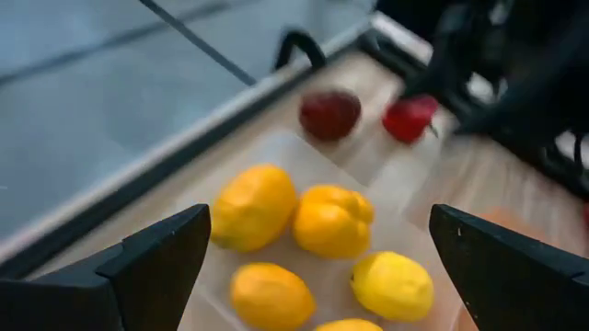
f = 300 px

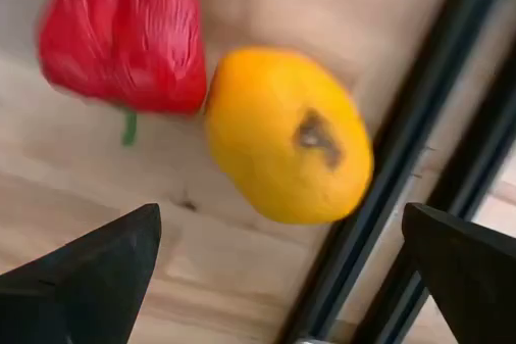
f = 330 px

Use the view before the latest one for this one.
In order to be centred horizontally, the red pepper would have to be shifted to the left.
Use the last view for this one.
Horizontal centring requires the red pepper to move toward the right.
